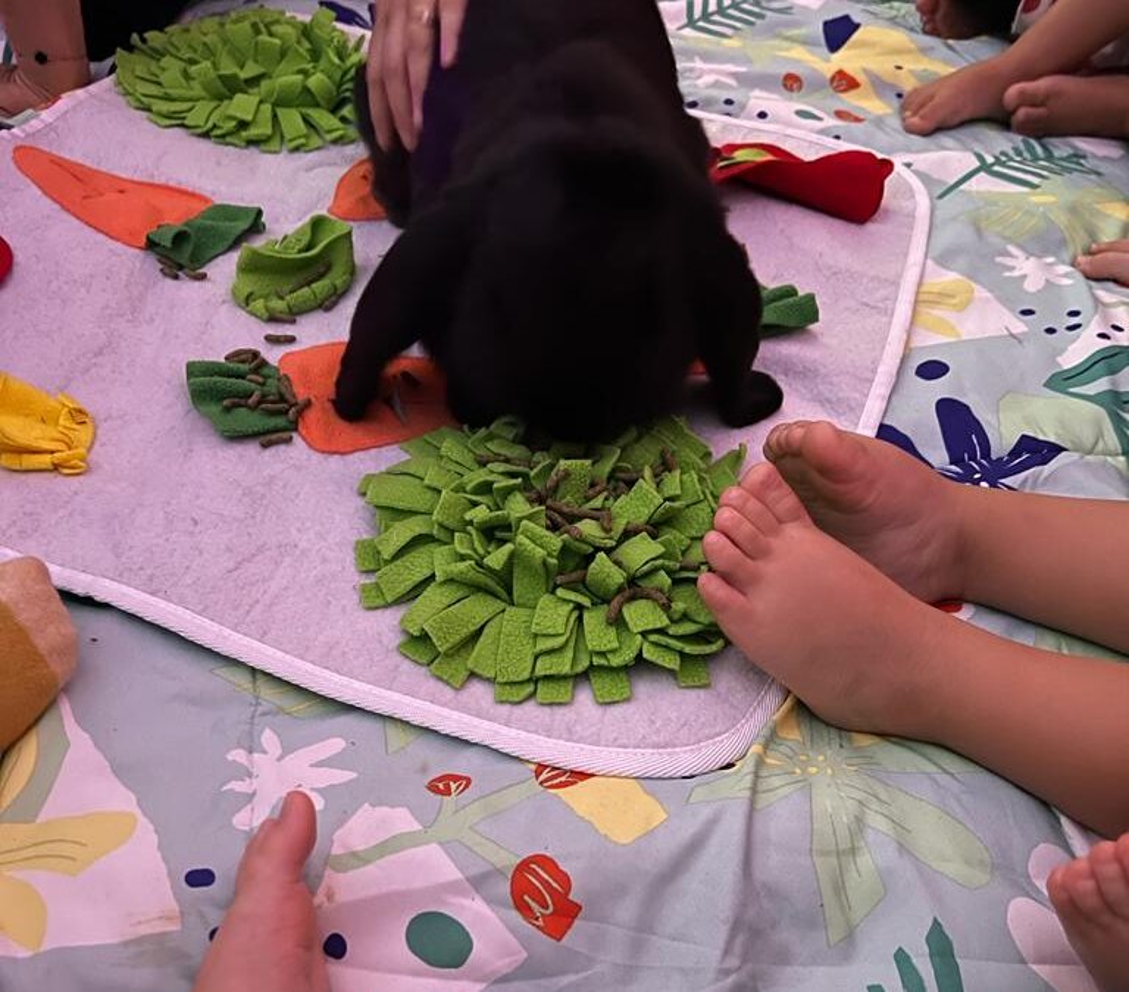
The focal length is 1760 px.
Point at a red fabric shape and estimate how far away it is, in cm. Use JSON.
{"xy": [812, 178], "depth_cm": 126.9}
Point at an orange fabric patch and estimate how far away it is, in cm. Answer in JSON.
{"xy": [108, 196], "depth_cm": 126.2}
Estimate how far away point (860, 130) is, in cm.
140.4
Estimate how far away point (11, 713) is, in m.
0.896
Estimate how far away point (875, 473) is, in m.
0.947
